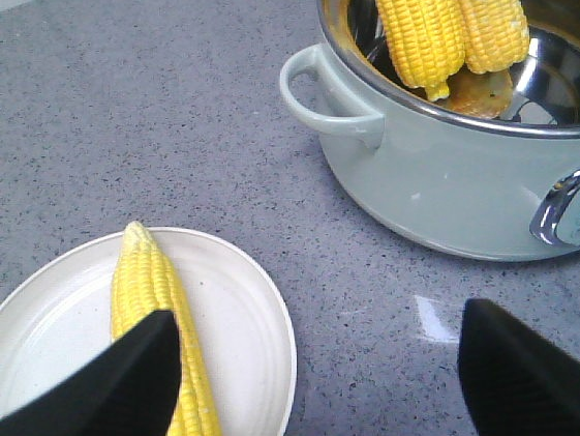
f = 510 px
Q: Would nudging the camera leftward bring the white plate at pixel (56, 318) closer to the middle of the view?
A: Yes
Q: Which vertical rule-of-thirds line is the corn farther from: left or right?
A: Left
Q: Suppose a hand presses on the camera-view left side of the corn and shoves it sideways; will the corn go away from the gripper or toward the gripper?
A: Away from the gripper
